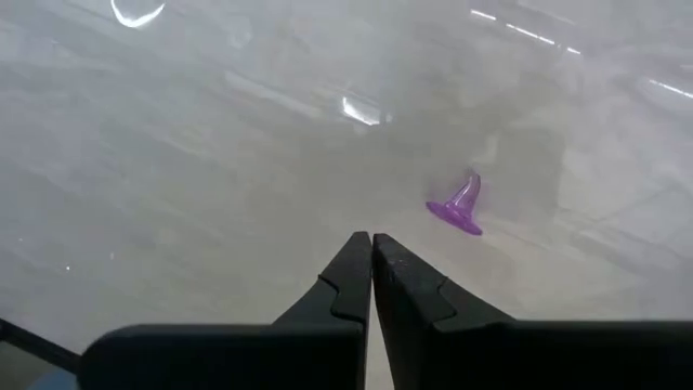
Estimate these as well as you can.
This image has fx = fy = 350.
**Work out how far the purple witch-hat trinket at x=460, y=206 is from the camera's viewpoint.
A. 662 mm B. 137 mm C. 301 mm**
B. 137 mm

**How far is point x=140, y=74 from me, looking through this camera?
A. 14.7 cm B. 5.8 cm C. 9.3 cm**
A. 14.7 cm

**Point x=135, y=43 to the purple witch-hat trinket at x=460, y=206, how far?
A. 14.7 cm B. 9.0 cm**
A. 14.7 cm

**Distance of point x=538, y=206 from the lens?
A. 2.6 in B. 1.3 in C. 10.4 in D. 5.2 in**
D. 5.2 in

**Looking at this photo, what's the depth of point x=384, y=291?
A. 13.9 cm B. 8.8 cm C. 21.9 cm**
B. 8.8 cm

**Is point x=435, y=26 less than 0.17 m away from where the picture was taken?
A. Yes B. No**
A. Yes

